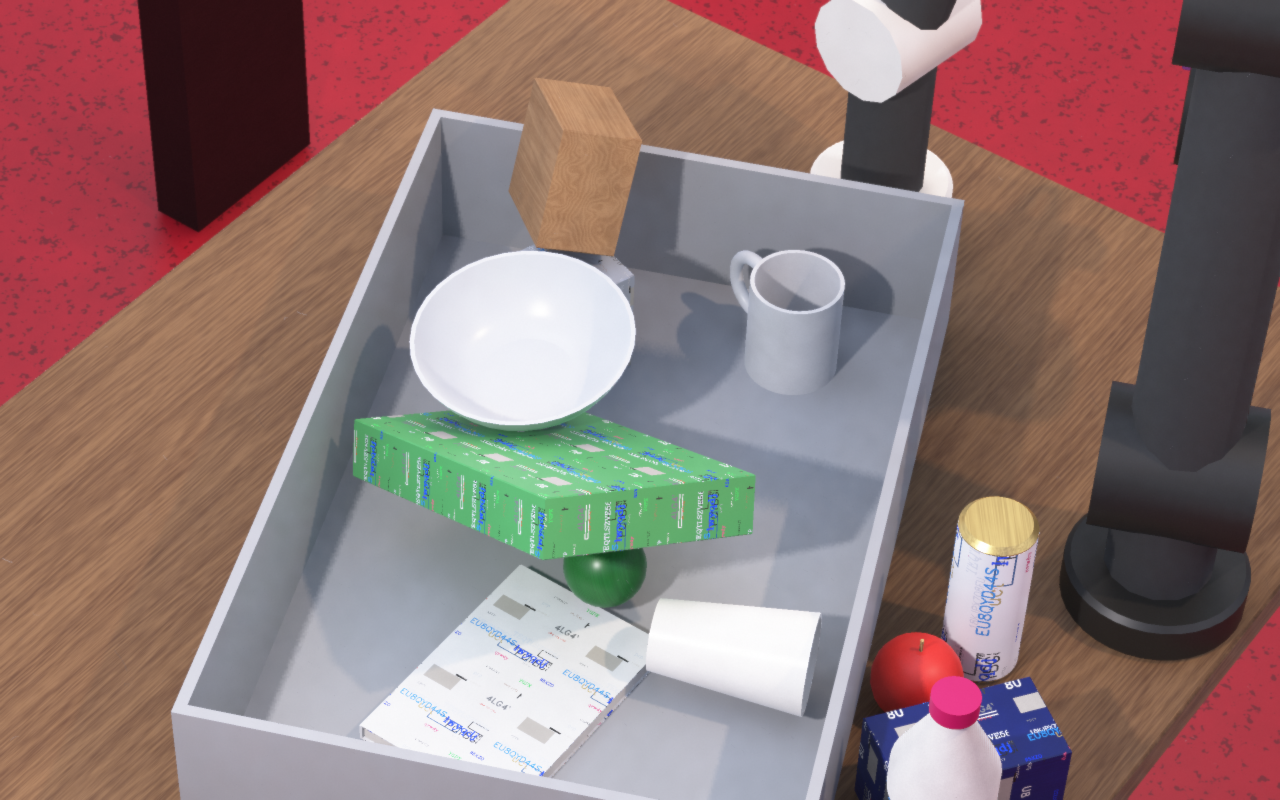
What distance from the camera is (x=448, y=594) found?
2230 millimetres

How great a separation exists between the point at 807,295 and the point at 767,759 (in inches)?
16.09

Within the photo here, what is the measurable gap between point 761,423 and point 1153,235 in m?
0.379

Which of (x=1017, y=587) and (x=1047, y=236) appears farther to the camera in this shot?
(x=1047, y=236)

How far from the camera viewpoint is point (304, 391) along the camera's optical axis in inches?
93.33

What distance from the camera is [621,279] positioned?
2325 mm

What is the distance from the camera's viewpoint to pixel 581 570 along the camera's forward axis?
85.85 inches

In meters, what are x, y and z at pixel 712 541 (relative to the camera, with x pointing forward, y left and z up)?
(2.273, -0.051, -0.099)

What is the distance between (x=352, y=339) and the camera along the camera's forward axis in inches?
89.00

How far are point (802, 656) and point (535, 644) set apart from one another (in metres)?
0.189

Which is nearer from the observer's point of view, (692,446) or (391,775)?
(391,775)

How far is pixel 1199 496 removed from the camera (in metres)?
2.117

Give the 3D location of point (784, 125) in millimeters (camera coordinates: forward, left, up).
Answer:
(2602, -116, 220)

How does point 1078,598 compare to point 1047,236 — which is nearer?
point 1078,598

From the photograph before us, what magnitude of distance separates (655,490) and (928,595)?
265 mm

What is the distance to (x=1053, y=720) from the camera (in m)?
2.074

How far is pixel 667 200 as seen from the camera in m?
2.416

